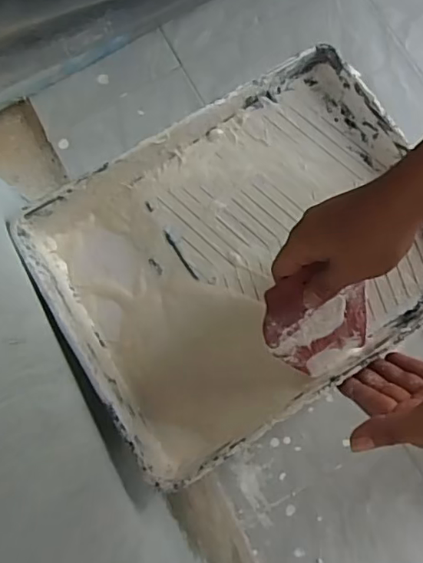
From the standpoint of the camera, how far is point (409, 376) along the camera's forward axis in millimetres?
452

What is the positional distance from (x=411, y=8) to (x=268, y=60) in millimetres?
290

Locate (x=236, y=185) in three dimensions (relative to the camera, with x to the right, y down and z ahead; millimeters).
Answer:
(25, -94, 529)

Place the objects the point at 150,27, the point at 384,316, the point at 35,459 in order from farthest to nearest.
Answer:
the point at 150,27 > the point at 384,316 > the point at 35,459

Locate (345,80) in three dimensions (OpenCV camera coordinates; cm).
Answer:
(13.1, -19.6, 51.6)

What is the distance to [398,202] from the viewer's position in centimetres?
37.8

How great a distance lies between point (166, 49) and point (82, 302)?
2.226ft

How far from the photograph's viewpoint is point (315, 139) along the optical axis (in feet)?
1.72

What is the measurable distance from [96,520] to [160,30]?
36.22 inches

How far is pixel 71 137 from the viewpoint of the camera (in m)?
1.03

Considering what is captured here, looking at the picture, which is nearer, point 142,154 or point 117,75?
point 142,154

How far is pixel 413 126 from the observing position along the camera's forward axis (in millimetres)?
977

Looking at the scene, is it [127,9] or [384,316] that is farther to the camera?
[127,9]

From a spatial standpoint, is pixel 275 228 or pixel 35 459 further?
pixel 275 228

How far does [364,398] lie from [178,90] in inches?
30.26

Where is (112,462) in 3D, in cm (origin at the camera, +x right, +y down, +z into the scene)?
(-7.8, 14.3, 44.6)

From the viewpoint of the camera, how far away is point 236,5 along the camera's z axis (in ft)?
3.36

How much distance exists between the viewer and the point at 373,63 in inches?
39.46

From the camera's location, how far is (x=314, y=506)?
2.992 feet

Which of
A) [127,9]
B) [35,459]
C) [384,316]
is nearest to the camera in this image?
[35,459]

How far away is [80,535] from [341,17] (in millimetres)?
1001

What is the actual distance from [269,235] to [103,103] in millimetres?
650

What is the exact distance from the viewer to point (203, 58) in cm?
103.0
